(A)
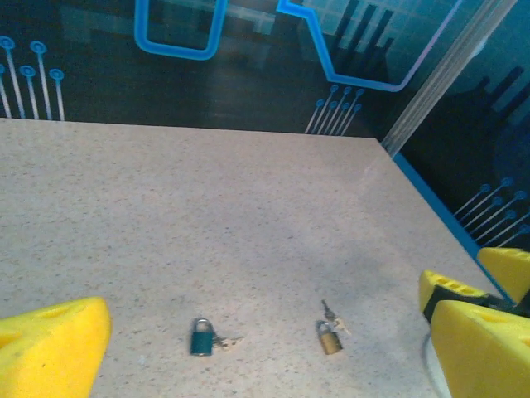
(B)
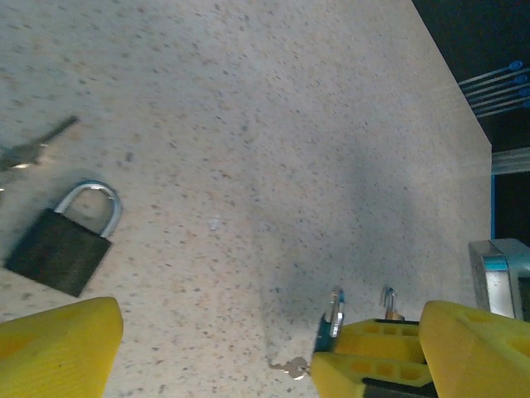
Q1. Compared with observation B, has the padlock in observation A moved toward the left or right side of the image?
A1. Right

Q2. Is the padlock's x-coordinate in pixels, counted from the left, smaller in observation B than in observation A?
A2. Yes

